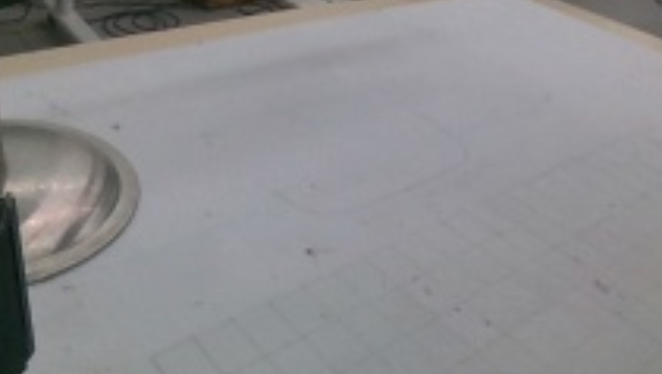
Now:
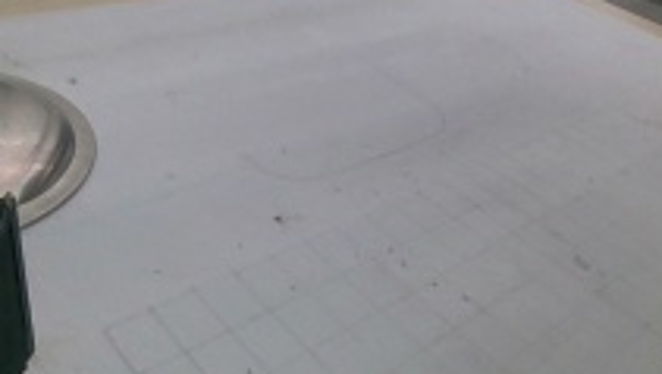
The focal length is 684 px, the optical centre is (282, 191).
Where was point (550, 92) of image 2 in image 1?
[571, 120]
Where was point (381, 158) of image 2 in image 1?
[406, 191]
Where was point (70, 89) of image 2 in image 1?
[114, 135]
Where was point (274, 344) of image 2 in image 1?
[307, 368]
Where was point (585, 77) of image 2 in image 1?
[606, 103]
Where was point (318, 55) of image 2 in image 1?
[345, 93]
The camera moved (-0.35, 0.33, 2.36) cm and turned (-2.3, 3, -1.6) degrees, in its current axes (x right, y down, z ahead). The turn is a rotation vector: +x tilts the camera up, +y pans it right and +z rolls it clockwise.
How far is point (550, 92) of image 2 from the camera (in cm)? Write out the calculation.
Same point in image 1: (571, 120)
Lens distortion: small
Corrected for the turn = (571, 120) rotated by (2.3, -3, 1.6) degrees = (533, 101)
Shift in x = 533 - 550 = -17 px
Pixels from centre = 533 - 282 = 251 px
Depth = (focal length * move right - pixels from centre * move ahead) / shift = (684 * (-0.35) - 251 * 2.36) / (-17) = (-239.4 - 592.36) / (-17) = -831.76 / (-17) = 48.9 cm
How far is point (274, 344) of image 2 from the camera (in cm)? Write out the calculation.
Same point in image 1: (307, 368)
Lens distortion: small
Corrected for the turn = (307, 368) rotated by (2.3, -3, 1.6) degrees = (267, 339)
Shift in x = 267 - 274 = -7 px, too small to triangulate
Depth by eye ≈ 25.5 cm
